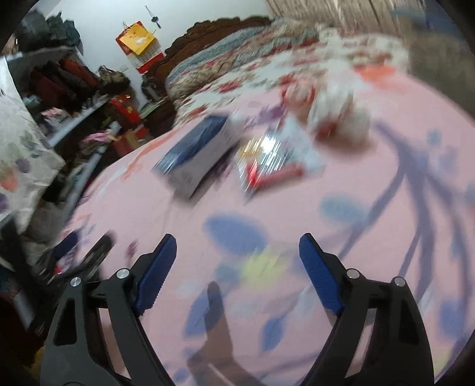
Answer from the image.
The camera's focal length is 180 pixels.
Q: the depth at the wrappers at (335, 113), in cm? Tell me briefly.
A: The range from the camera to the wrappers at (335, 113) is 14.6 cm.
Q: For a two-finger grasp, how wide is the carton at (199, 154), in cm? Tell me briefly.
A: Measured across, the carton at (199, 154) comes to 5.5 cm.
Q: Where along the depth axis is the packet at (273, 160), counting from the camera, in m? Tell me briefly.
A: The packet at (273, 160) is at a depth of 0.178 m.
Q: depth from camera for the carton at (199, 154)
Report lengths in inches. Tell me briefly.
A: The carton at (199, 154) has a depth from the camera of 8.1 in.
